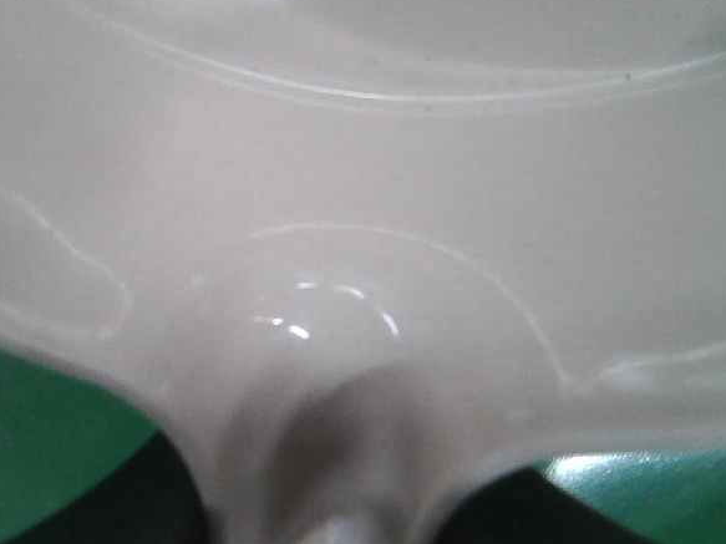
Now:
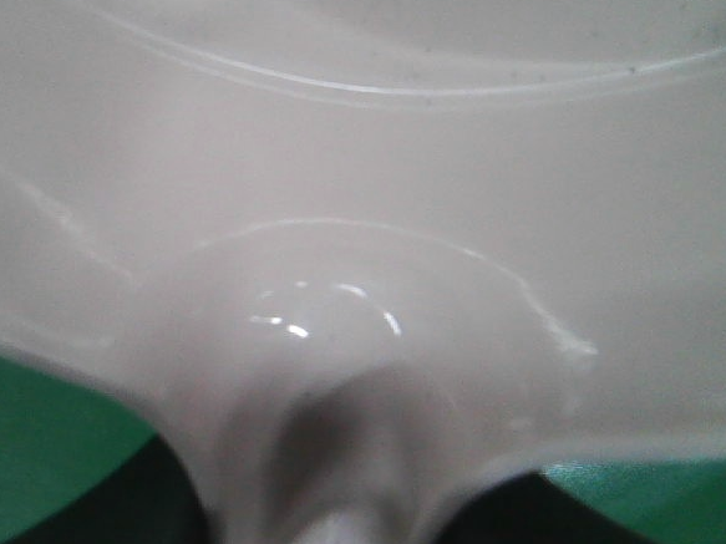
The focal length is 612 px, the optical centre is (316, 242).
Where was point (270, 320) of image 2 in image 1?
[272, 321]
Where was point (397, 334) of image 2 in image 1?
[395, 334]
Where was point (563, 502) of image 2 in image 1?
on the gripper
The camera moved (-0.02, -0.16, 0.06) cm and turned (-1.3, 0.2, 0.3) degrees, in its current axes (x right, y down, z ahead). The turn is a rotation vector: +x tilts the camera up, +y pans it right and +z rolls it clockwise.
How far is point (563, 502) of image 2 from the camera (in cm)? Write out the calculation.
Match in image 1: it moves with the camera, so can't triangulate
Estimated depth ≈ 7.1 cm
